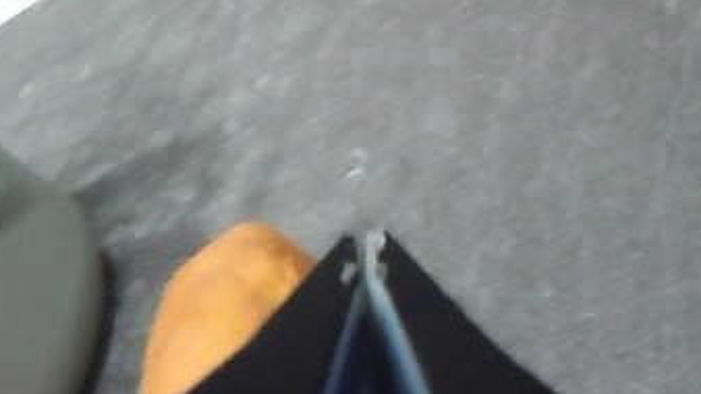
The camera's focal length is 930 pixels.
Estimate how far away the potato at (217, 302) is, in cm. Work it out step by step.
Physical size ≈ 5.9 cm
Endpoints: (142, 378), (283, 237)
Size in the image = √((283 - 142)² + (378 - 237)²) = 199 px
Distance from the camera = focal length · physical size / size in the image = 930 · 5.9 / 199 = 27.6 cm
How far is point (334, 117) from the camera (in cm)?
42.4
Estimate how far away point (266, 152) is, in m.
0.439
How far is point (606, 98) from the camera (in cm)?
32.3
